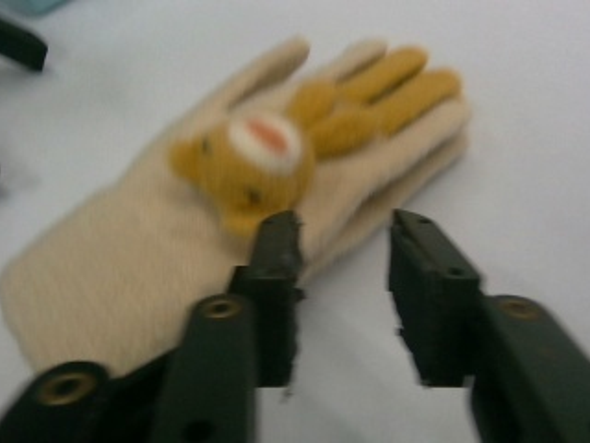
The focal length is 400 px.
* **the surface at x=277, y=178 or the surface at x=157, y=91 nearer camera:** the surface at x=277, y=178
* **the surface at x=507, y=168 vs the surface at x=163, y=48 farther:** the surface at x=163, y=48
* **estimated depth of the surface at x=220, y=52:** 24 cm
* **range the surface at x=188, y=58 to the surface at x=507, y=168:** 19 cm
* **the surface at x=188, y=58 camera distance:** 24 cm
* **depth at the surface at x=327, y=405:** 14 cm
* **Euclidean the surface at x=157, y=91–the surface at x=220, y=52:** 5 cm
